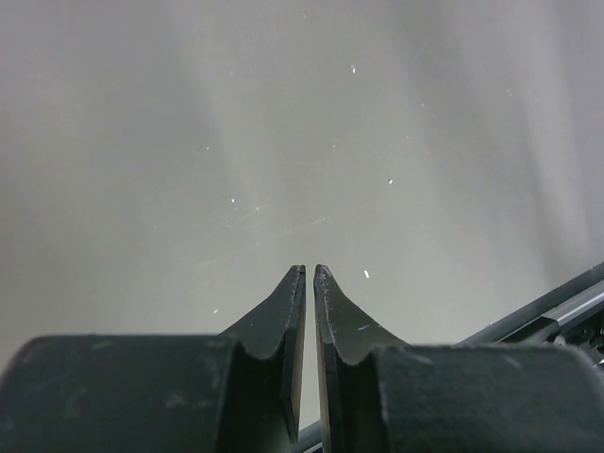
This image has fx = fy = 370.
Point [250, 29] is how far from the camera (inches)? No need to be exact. About 11 in from the camera.
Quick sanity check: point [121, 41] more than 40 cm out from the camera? no
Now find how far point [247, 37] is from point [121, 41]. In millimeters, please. roughly 92 mm
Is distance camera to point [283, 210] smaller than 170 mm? no
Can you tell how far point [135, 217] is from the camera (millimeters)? 276 mm.
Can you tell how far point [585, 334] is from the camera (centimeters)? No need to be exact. I'd say 45 cm.
